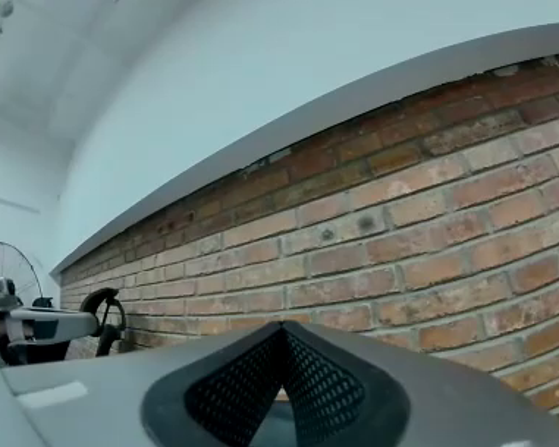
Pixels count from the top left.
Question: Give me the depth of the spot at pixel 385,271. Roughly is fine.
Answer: The depth is 38 cm.

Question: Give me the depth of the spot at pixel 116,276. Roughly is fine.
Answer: The depth is 96 cm.

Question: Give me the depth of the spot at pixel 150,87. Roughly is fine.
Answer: The depth is 87 cm.

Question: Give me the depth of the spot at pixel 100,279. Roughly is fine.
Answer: The depth is 109 cm.

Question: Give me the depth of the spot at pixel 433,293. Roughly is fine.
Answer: The depth is 33 cm.

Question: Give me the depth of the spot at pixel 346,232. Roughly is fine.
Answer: The depth is 44 cm.

